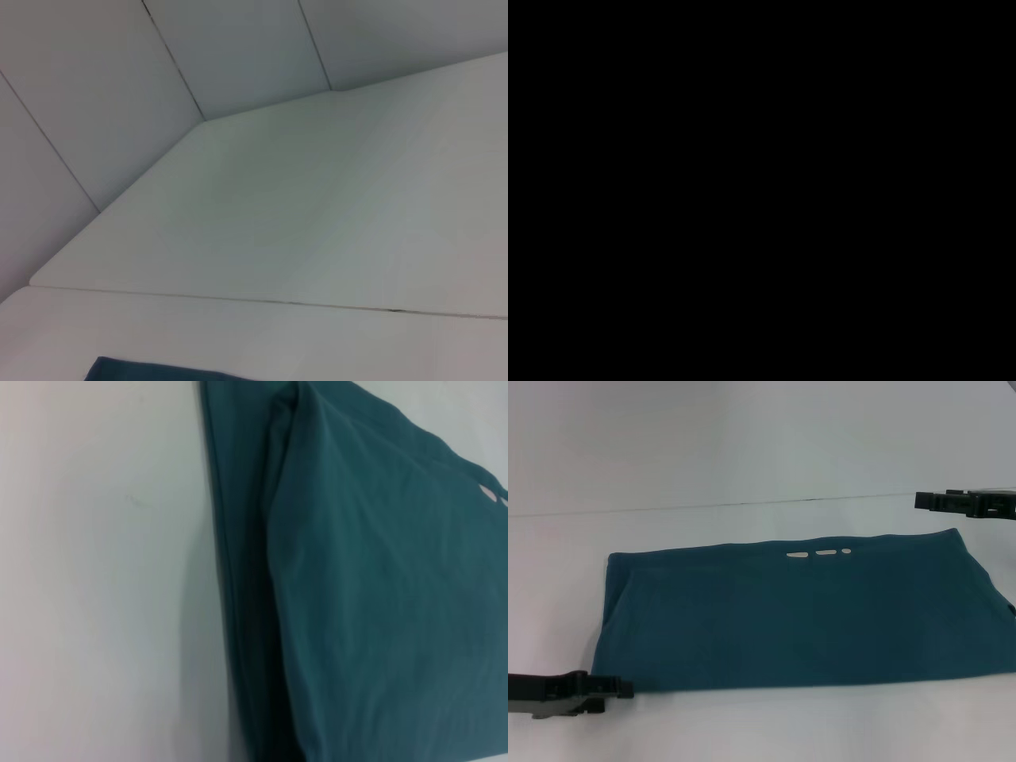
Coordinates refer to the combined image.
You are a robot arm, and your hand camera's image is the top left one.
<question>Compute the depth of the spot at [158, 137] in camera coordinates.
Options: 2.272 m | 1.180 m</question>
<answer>1.180 m</answer>
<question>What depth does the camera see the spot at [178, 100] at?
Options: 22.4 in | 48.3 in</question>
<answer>48.3 in</answer>
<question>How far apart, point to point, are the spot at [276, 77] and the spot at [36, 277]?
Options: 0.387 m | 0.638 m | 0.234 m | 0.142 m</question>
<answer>0.638 m</answer>
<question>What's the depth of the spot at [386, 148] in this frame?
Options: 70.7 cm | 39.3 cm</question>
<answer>70.7 cm</answer>
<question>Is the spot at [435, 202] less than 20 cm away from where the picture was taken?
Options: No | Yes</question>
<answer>No</answer>
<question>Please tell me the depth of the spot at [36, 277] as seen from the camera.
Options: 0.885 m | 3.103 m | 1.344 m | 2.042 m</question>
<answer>0.885 m</answer>
